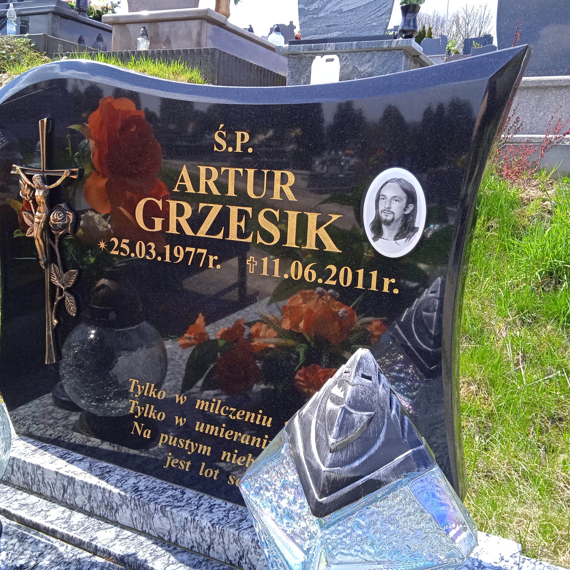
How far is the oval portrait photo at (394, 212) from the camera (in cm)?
77.5
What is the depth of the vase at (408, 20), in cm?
441.7
